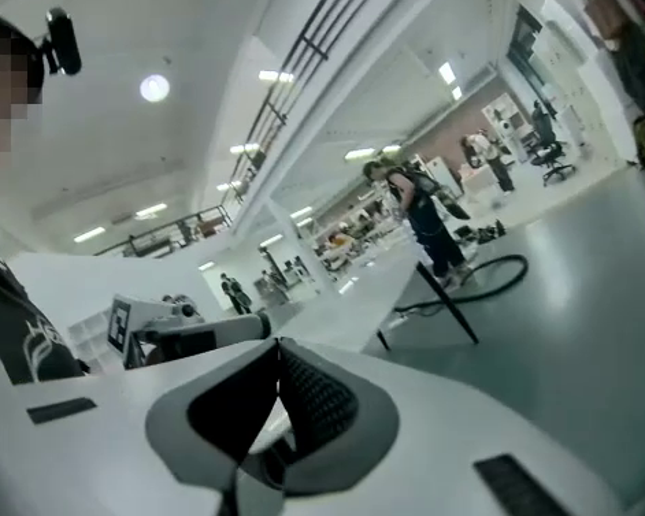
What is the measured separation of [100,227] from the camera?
4624 millimetres

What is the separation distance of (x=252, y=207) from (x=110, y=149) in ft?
13.75

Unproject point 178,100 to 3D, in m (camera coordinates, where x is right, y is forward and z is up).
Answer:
(-3.299, 3.359, 3.784)

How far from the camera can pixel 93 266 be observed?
7.526 feet

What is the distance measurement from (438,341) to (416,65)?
12.444ft

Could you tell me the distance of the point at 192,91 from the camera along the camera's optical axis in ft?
10.98

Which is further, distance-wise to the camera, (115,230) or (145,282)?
(115,230)

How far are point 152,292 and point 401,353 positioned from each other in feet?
12.75

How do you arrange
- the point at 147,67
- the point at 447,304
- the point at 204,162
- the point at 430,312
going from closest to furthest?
the point at 447,304
the point at 430,312
the point at 147,67
the point at 204,162

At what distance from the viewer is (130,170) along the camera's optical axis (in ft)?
13.55

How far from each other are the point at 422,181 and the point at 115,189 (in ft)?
24.96

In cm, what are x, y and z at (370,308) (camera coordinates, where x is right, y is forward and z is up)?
(18.0, 77.8, -18.8)

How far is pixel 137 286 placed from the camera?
2785mm

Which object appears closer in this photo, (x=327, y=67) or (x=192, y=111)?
(x=327, y=67)

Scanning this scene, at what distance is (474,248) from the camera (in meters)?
2.19

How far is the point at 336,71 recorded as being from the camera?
77.69 inches

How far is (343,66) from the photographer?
1.92 metres

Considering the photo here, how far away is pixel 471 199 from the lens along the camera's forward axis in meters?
3.65

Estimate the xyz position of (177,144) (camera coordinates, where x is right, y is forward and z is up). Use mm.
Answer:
(-4155, 4569, 3334)

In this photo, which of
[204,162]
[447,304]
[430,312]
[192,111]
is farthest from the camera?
[204,162]

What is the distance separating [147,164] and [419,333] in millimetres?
7361

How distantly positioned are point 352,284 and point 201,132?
18.628 feet

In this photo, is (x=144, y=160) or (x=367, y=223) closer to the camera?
(x=367, y=223)
